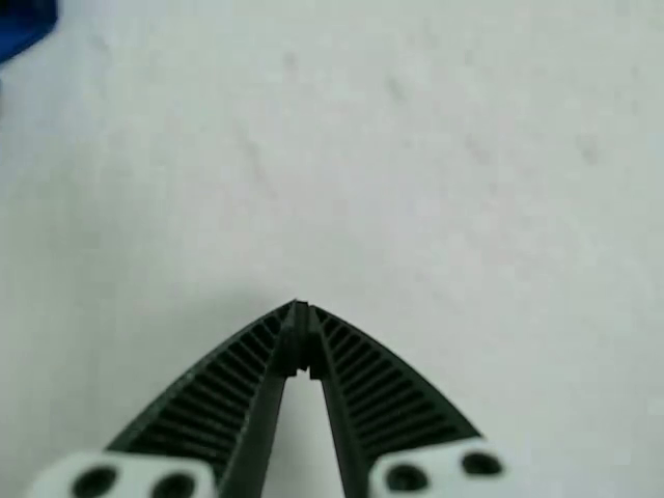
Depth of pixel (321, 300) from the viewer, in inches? 6.1 in
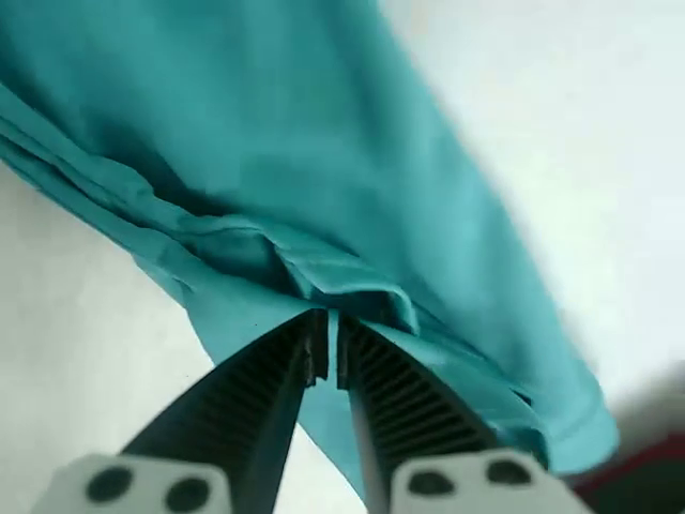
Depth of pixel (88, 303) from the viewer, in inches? 7.5 in
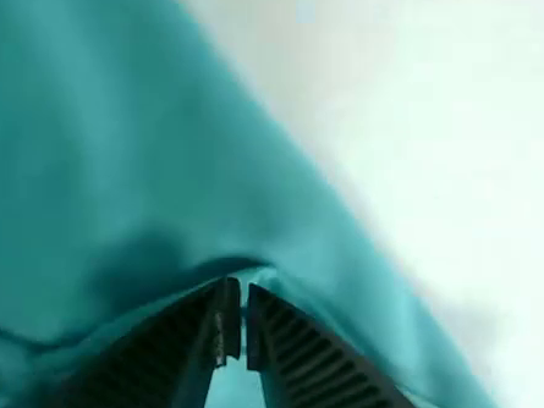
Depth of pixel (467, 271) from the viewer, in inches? 6.1 in
